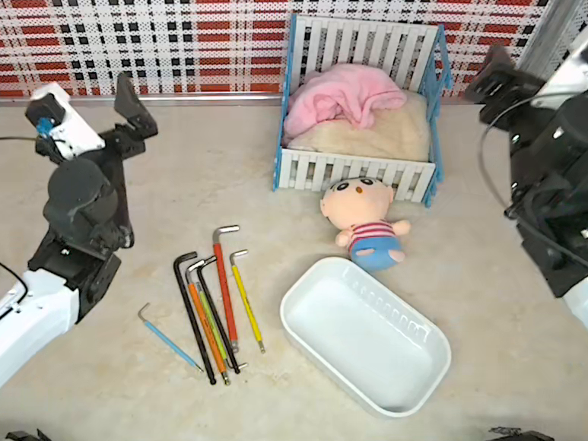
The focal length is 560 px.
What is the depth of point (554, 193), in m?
0.529
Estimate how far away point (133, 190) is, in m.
1.083
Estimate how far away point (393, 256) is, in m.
0.921
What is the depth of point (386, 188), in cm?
100.4
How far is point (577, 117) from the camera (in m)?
0.491
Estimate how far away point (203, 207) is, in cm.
106.0
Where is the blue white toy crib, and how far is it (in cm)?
(357, 110), 101.3 cm
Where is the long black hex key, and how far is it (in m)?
(176, 264), 0.973 m
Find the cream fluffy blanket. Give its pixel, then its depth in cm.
(401, 130), 106.3 cm
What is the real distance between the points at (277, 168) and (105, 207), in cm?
50.9
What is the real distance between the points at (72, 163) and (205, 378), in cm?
45.9
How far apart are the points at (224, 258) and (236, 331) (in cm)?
13.4
